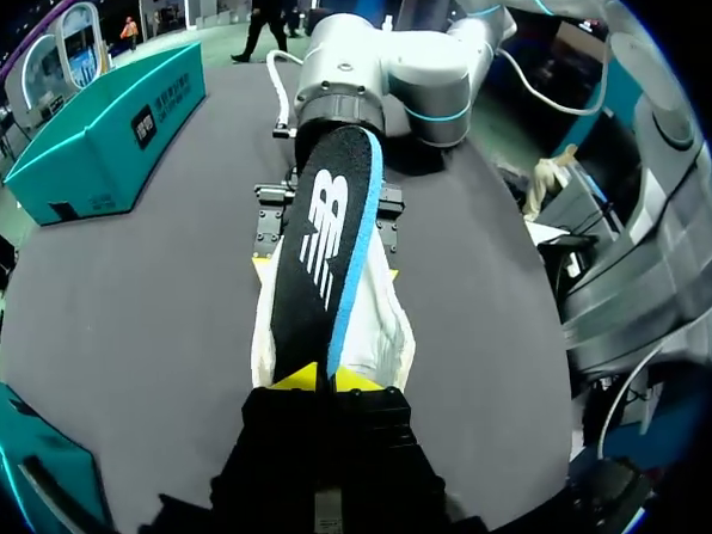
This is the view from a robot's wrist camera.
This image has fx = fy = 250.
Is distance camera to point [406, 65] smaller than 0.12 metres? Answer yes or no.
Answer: no
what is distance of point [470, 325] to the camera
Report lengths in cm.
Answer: 26.0 centimetres
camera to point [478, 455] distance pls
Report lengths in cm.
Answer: 18.9 centimetres
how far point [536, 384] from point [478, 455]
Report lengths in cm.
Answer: 12.5 centimetres
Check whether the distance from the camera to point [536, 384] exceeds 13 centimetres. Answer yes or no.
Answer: yes
